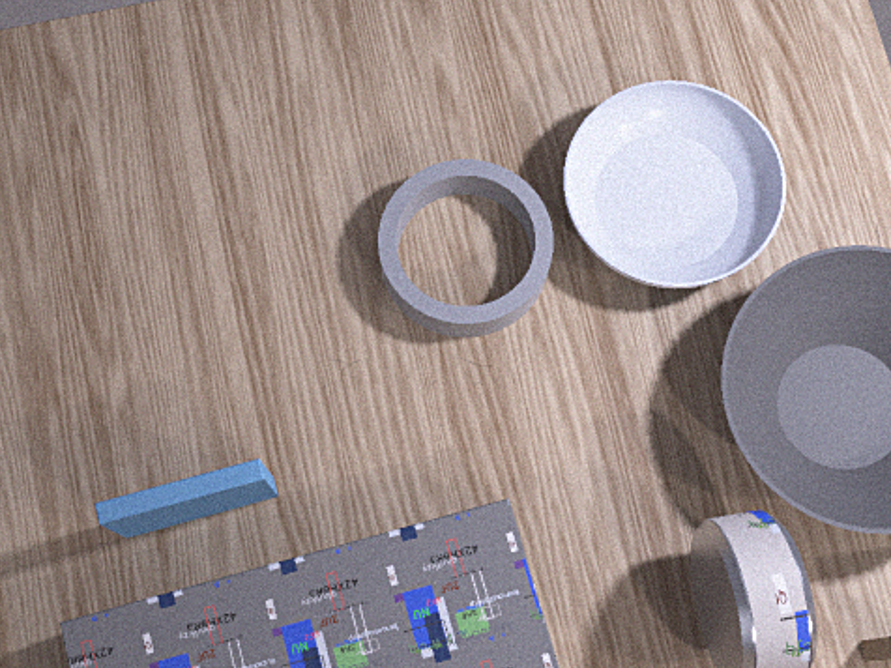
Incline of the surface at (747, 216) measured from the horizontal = 36°
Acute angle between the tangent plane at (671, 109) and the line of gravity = 44°
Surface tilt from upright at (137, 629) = 90°
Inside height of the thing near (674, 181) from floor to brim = 2.4 centimeters
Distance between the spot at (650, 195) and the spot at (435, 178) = 12.2 centimeters
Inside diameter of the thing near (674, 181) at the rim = 11.7 centimeters
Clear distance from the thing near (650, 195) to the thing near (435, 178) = 1.1 centimeters
